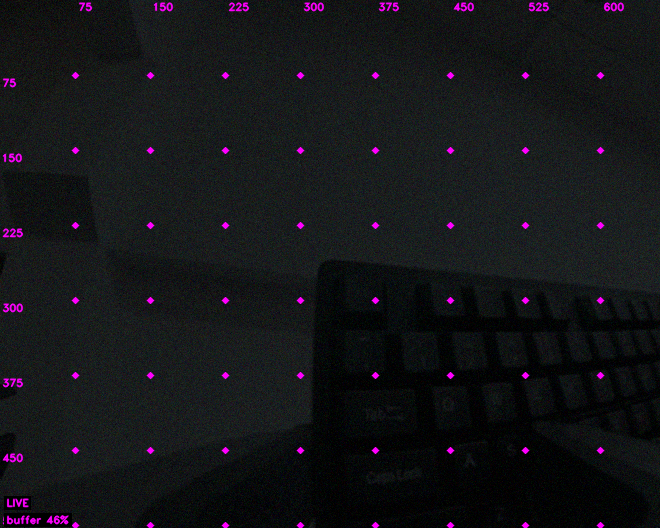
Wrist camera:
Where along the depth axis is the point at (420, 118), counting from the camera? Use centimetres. 115.1 centimetres
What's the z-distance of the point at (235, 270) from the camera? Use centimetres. 91.2 centimetres
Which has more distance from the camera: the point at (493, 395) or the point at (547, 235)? the point at (547, 235)
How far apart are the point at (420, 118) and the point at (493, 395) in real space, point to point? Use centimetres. 127.8 centimetres
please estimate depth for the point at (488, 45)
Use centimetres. 136.3 centimetres
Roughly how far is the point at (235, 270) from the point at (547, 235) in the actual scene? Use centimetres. 113.2 centimetres
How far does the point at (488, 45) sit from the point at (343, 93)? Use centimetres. 100.9 centimetres
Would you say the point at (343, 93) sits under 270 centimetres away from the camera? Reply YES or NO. YES
